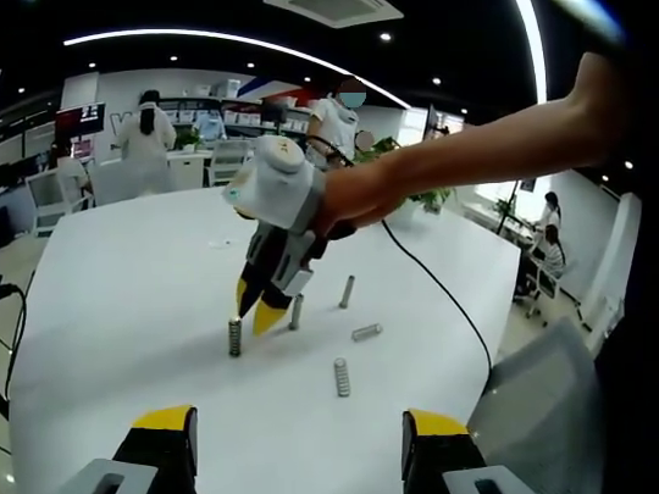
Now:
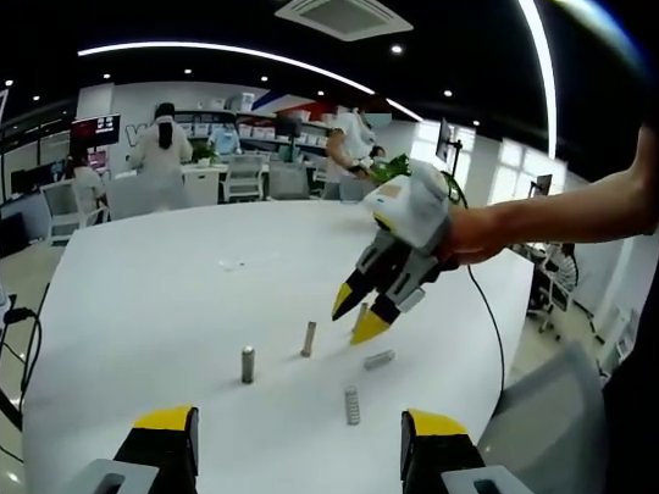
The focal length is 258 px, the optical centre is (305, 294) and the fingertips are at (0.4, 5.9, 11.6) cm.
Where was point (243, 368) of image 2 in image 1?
[230, 341]
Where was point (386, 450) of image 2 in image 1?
[379, 429]
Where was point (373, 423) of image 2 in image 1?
[362, 394]
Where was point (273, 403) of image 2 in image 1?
[263, 377]
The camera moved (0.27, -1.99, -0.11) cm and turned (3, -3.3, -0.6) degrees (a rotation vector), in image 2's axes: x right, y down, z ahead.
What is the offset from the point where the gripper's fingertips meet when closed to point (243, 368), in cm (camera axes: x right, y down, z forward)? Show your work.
Same point in image 1: (230, 341)
Lens distortion: too large to triangulate
Depth ≈ 30.1 cm
Right of the camera ≈ -7.6 cm
Down from the camera ≈ 9.1 cm
Offset = (right, down, depth) - fingertips = (-7.6, 9.1, 30.1) - (0.4, 5.9, 11.6) = (-8.0, 3.2, 18.5) cm
Between the fingers? no
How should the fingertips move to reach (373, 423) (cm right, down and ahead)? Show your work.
Same point in image 1: (362, 394)
Lens distortion: too large to triangulate
Depth ≈ 28.3 cm
Right of the camera ≈ 8.3 cm
Down from the camera ≈ 15.8 cm
Offset = (right, down, depth) - fingertips = (8.3, 15.8, 28.3) - (0.4, 5.9, 11.6) = (7.9, 9.9, 16.7) cm
Between the fingers? no
